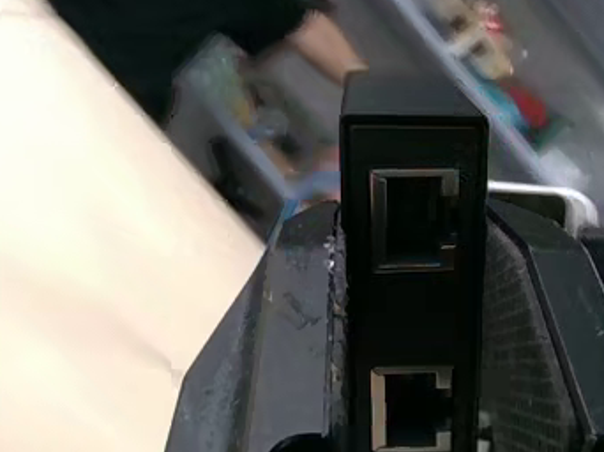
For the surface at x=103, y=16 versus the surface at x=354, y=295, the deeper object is the surface at x=103, y=16.
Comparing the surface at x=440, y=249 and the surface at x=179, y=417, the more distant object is the surface at x=440, y=249.
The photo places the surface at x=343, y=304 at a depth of 7.5 centimeters.
